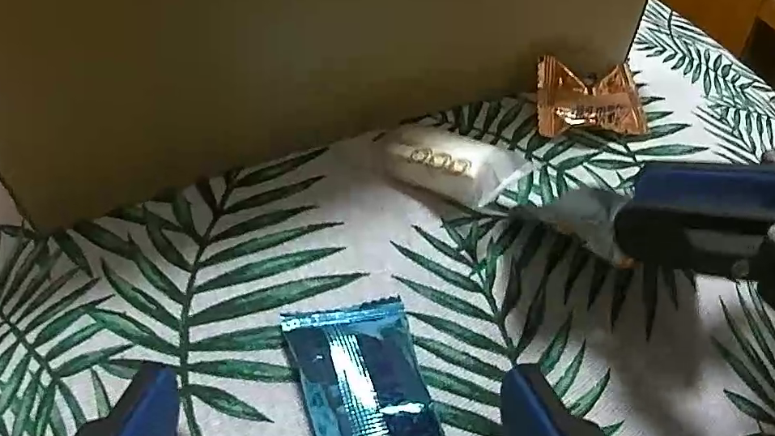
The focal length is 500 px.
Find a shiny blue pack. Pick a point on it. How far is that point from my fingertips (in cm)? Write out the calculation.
Where the fingertips would meet: at (342, 366), depth ≈ 13.1 cm
Shiny blue pack: at (368, 412), depth ≈ 12.0 cm
Forward = object depth − fingertip depth = 12.0 − 13.1 = -1.1 cm
Right of the fingertips ≈ 0.7 cm
Down from the fingertips ≈ 0.9 cm
Straight-line distance = √(forward² + right² + down²) = √((-1.1)² + 0.7² + 0.9²) = 1.6 cm
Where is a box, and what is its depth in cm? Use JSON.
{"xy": [283, 7], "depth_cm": 14.2}
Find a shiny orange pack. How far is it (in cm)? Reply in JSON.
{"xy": [589, 102], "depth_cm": 19.2}
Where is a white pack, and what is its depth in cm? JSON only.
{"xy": [445, 165], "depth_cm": 16.7}
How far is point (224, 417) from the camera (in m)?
0.131
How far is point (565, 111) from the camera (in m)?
0.196
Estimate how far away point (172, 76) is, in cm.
14.5
